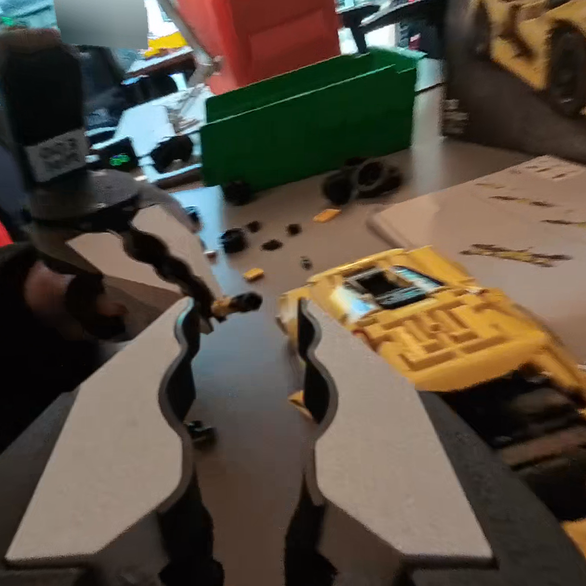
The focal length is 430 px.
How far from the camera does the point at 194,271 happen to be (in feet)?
0.764

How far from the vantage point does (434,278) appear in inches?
9.79

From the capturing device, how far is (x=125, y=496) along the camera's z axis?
6.5 centimetres

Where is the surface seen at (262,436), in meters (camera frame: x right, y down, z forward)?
(-0.020, 0.090, 0.254)

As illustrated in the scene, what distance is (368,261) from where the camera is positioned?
30.0 cm

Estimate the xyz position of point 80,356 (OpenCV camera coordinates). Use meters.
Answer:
(-0.194, 0.060, 0.366)

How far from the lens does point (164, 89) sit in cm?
358.5

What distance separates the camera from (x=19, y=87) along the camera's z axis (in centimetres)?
22.8

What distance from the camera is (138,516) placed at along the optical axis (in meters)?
0.062

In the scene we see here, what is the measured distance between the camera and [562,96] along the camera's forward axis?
0.463 meters

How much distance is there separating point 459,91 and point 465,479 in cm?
58.6

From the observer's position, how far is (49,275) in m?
0.304

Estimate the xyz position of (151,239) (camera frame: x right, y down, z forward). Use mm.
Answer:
(-87, -30, 257)
